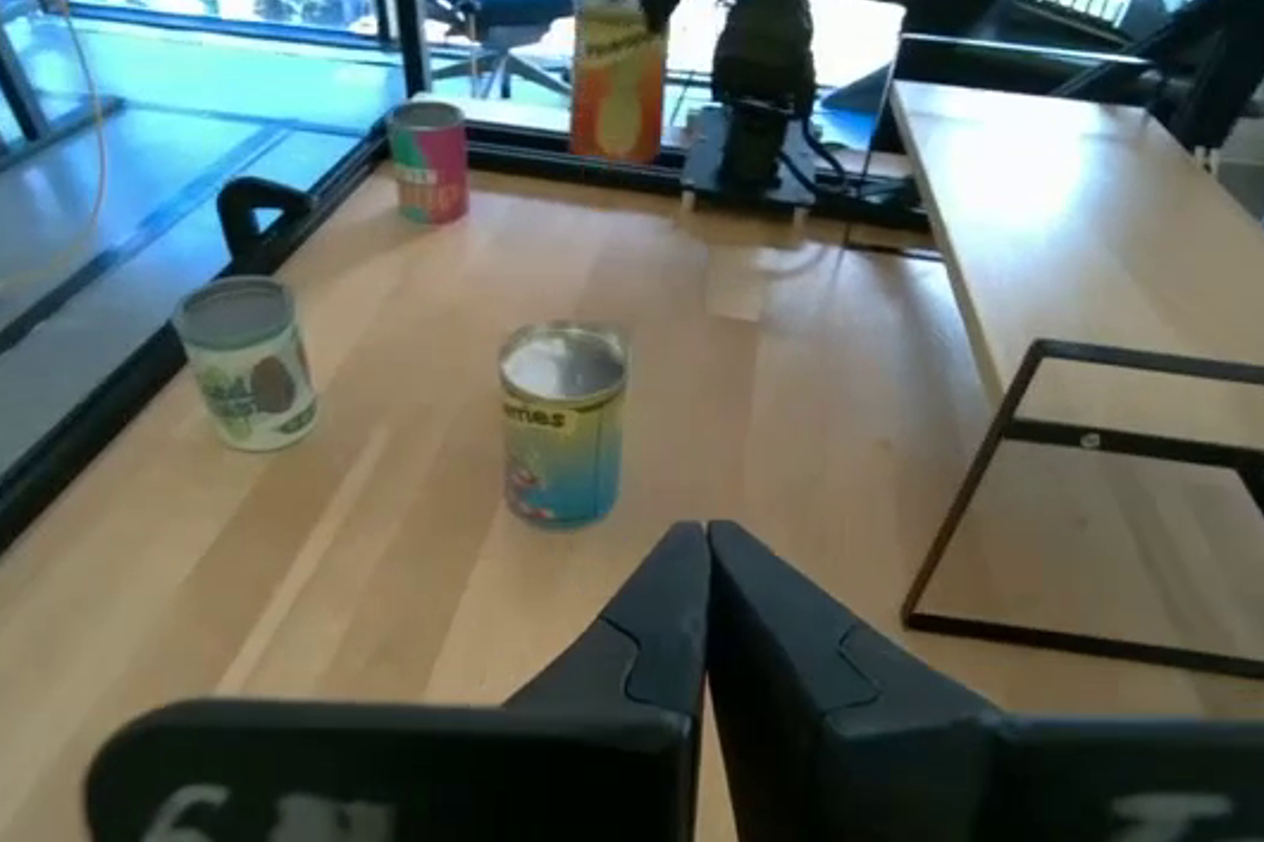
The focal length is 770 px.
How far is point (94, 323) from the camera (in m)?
1.974
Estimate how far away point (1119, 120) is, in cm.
57.8
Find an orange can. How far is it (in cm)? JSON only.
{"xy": [618, 53], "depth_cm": 64.1}
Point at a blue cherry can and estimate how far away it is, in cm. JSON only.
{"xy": [561, 356], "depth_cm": 40.2}
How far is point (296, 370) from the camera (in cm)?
45.5
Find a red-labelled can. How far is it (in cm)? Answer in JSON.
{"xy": [428, 141], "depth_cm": 64.2}
